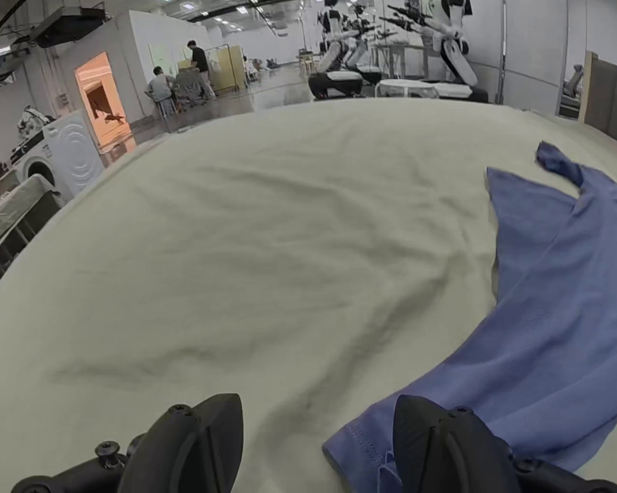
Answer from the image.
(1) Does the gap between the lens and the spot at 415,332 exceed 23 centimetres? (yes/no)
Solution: no
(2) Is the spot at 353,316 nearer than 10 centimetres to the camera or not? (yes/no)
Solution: no
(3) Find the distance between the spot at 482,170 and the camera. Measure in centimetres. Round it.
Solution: about 32 centimetres
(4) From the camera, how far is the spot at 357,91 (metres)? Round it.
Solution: about 3.33 metres
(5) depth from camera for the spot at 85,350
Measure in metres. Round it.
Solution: about 0.18 metres
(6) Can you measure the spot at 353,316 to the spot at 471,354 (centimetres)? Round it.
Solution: about 8 centimetres
